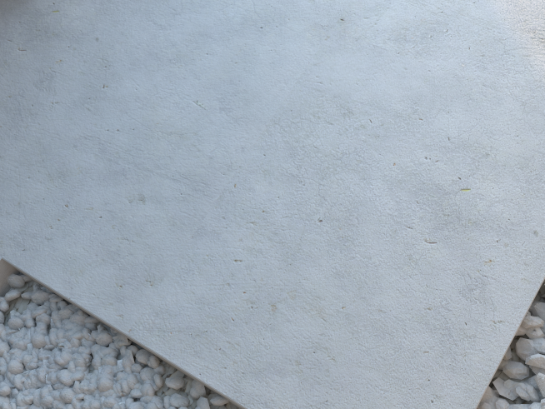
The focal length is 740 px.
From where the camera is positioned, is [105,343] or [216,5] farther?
[216,5]

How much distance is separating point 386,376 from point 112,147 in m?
0.94

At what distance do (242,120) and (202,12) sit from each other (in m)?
0.39

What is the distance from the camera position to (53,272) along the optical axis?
1842 mm

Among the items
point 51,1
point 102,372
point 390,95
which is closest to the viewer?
point 102,372

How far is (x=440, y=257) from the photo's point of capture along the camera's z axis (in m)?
1.70

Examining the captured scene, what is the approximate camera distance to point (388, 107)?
1894 millimetres

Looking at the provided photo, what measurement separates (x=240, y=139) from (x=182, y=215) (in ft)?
0.83

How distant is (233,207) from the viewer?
184cm

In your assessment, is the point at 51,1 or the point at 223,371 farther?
the point at 51,1

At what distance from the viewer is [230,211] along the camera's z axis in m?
1.84

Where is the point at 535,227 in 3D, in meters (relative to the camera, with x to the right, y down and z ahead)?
(0.60, 0.05, 1.69)

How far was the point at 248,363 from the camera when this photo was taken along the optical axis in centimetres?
166

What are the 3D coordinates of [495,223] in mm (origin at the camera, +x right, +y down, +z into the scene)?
(513, 45, 1710)

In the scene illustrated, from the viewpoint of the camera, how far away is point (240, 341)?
1.68m

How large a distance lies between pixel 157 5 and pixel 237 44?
11.5 inches

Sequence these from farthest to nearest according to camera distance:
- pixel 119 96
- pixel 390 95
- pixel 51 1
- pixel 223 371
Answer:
pixel 51 1 > pixel 119 96 > pixel 390 95 > pixel 223 371

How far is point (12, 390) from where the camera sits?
1809 millimetres

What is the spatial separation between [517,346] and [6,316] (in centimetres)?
129

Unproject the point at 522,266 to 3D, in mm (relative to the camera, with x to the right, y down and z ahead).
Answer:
(560, 139, 1656)

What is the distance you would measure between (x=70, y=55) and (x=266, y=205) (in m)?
0.78

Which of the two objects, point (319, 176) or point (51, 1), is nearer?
point (319, 176)

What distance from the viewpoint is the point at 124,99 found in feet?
6.70
